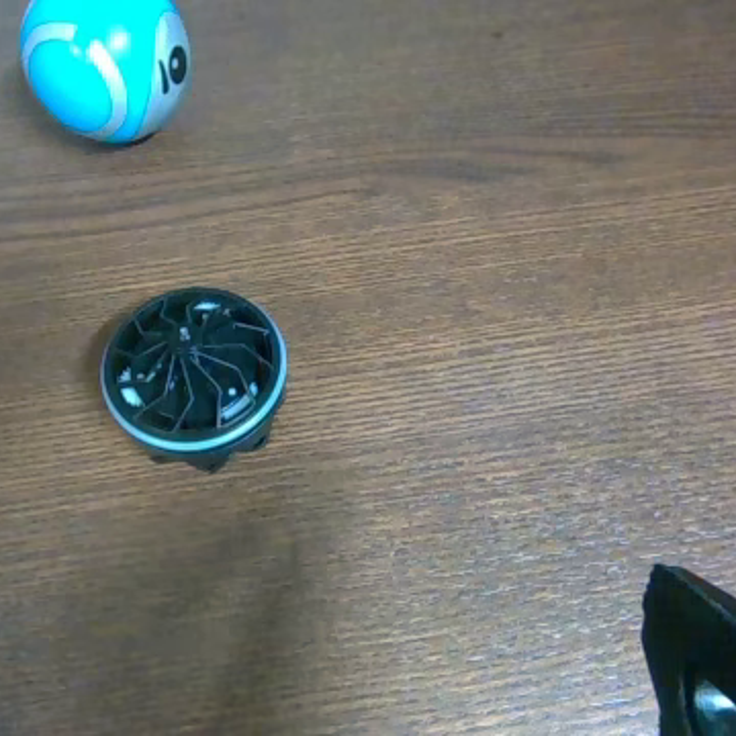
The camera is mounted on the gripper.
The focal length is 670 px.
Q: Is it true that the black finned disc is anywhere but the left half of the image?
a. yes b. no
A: b.
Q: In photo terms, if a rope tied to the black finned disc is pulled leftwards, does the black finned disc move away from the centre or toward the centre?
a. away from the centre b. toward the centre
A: a.
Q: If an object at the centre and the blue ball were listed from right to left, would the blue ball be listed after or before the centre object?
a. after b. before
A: a.
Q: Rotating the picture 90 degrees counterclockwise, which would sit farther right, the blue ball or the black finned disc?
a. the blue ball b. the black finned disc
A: b.
